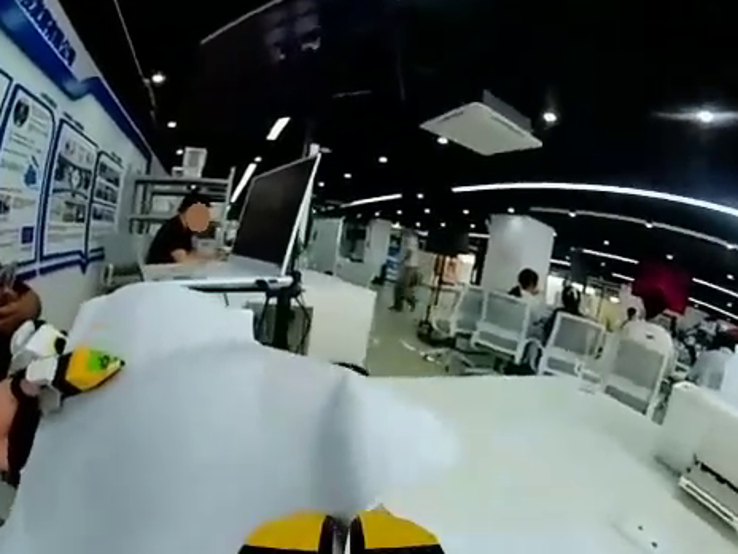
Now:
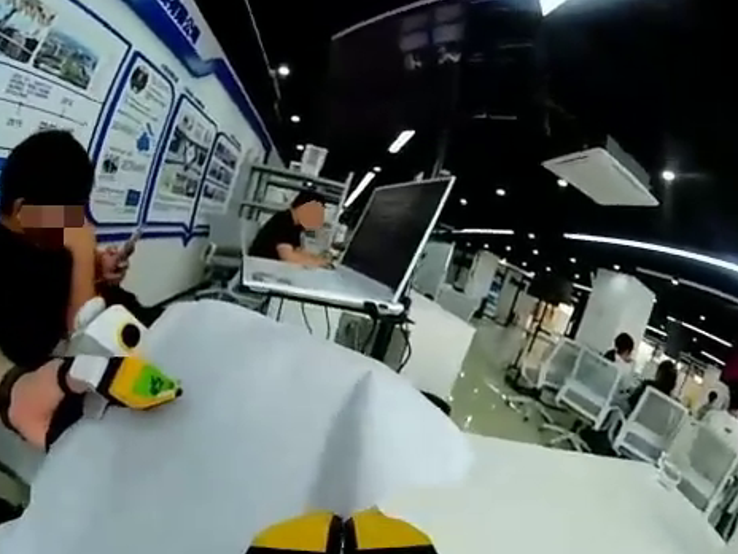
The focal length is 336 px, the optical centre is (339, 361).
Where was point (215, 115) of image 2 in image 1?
[94, 135]
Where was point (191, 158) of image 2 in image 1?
[77, 183]
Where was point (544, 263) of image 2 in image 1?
[438, 220]
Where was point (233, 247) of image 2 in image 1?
[129, 265]
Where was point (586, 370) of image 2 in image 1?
[494, 310]
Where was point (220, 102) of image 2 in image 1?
[98, 121]
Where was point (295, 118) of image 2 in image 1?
[171, 124]
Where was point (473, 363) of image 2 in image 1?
[383, 328]
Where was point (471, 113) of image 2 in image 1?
[333, 93]
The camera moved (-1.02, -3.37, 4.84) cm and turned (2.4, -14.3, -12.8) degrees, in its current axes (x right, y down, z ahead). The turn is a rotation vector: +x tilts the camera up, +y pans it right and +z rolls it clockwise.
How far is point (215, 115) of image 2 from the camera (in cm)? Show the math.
Match in image 1: (94, 135)
Lens distortion: too large to triangulate
Depth ≈ 239.7 cm
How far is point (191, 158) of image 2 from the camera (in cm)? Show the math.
Match in image 1: (77, 183)
Lens distortion: too large to triangulate
Depth ≈ 237.0 cm
